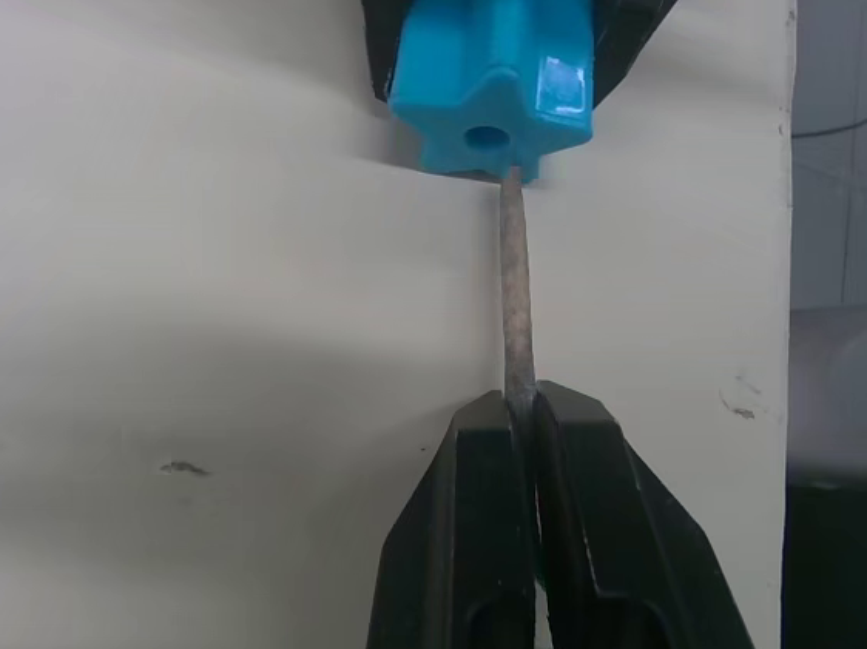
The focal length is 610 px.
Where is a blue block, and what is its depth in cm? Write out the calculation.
Position in the image: (492, 82)
Endpoints: (394, 80), (591, 80)
Size in the image = 591 - 394 = 197 px
Actual size ≈ 3.2 cm
Depth = focal length · actual size / size in the image = 610 · 3.2 / 197 = 9.9 cm
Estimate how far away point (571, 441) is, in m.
0.074
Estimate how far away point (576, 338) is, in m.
0.113
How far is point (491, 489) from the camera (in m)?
0.067
